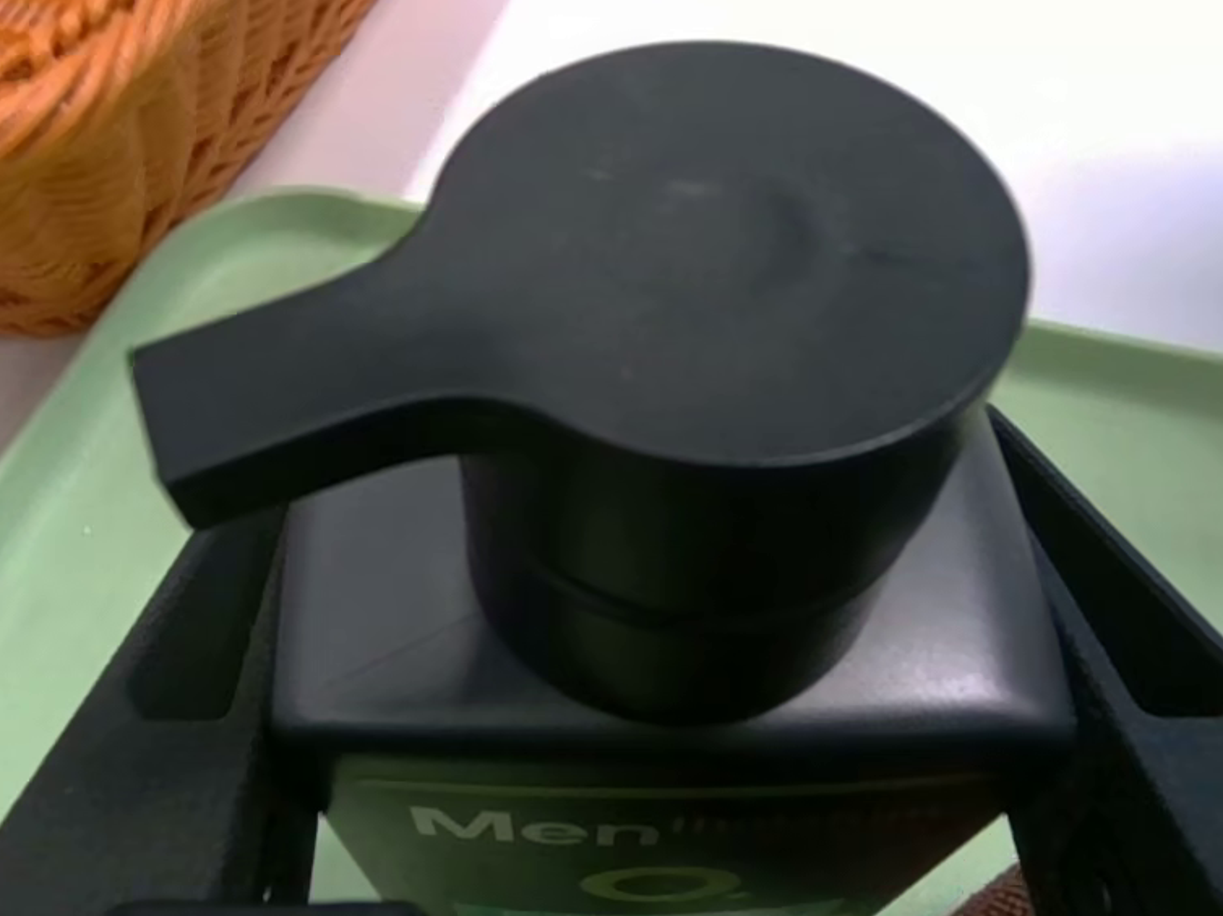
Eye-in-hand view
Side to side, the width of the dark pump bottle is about 6.5 centimetres.
